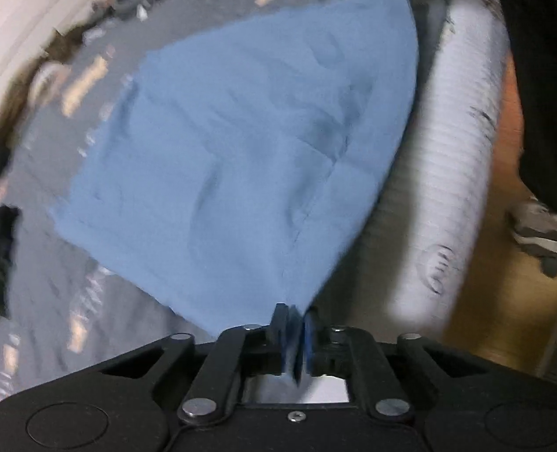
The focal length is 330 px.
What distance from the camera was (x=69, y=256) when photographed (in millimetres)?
376

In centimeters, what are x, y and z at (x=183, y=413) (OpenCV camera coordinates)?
(-2.0, 3.8, 5.7)

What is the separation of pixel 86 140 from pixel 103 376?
56.4 cm

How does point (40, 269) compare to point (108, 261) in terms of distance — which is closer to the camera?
point (108, 261)

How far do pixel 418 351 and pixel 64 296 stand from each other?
414mm

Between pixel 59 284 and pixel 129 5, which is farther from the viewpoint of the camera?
pixel 129 5

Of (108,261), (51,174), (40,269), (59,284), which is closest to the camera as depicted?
(108,261)

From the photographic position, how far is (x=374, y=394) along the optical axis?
6.2cm

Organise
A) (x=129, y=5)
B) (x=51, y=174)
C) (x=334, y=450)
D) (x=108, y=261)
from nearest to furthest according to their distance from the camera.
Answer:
(x=334, y=450)
(x=108, y=261)
(x=51, y=174)
(x=129, y=5)

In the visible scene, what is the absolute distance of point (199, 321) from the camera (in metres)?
0.221

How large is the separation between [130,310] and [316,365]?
236 millimetres

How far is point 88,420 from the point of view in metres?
0.051

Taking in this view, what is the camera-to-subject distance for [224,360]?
0.261ft

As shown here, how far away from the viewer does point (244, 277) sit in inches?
8.16

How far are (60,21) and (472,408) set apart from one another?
7.027 feet

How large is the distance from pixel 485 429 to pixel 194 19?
0.623 metres

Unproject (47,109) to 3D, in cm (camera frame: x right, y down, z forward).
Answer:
(-84.4, -42.5, 92.9)

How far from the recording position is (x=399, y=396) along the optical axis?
0.199 feet

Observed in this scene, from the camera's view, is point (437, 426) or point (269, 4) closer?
point (437, 426)

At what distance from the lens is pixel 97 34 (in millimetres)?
997

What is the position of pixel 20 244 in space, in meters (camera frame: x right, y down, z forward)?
(-0.546, 0.034, 0.540)

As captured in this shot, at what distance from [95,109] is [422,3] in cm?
58.7

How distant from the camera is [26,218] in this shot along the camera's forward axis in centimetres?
57.3
